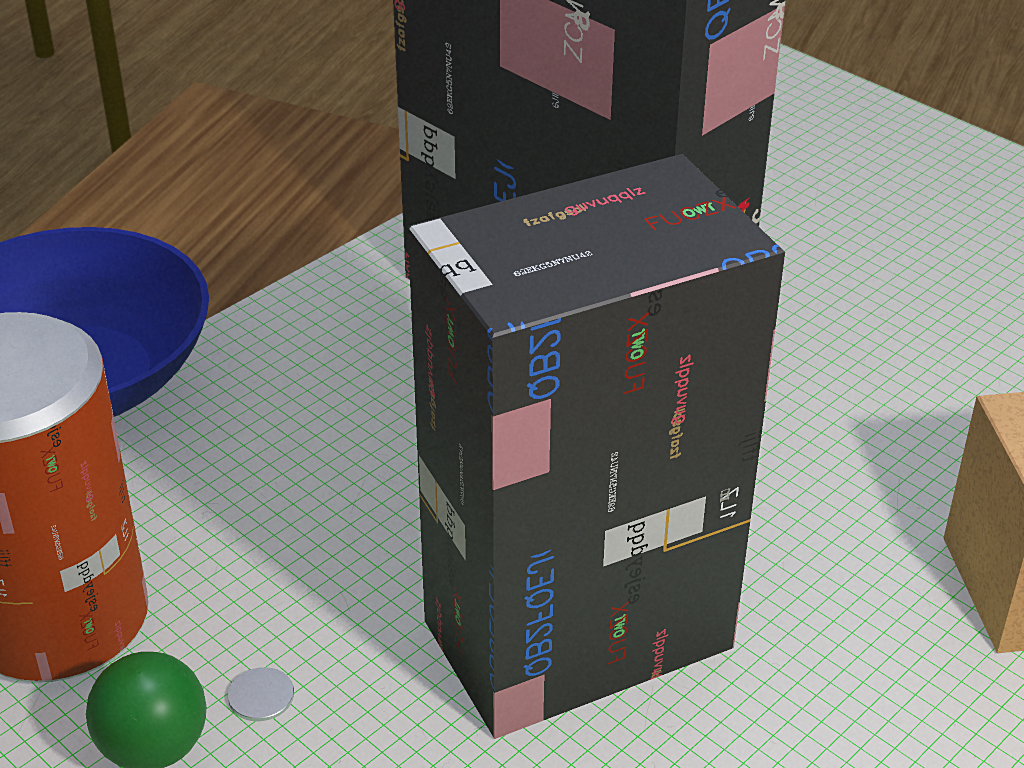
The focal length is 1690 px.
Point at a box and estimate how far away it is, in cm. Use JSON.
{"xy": [588, 432], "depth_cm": 51.6}
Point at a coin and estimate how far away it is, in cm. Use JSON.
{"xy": [260, 694], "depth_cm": 60.1}
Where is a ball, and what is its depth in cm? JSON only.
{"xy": [146, 710], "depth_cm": 55.3}
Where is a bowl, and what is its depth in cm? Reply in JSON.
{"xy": [112, 300], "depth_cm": 76.3}
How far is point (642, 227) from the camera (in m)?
0.516
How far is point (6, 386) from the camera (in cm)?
54.4
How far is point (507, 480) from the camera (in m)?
0.512
